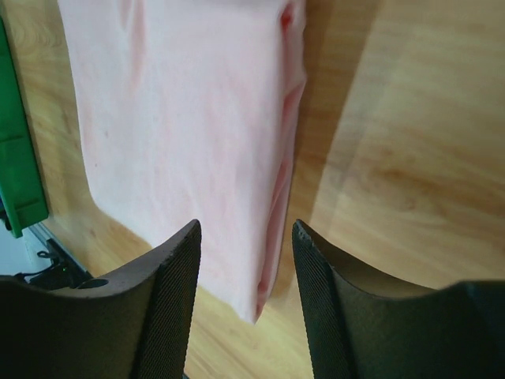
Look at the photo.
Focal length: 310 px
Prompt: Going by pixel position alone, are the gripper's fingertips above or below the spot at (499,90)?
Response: Below

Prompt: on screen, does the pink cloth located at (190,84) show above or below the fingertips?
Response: Above

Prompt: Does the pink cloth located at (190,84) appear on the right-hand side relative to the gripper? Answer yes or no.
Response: No

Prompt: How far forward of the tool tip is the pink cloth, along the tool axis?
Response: About 8.9 cm

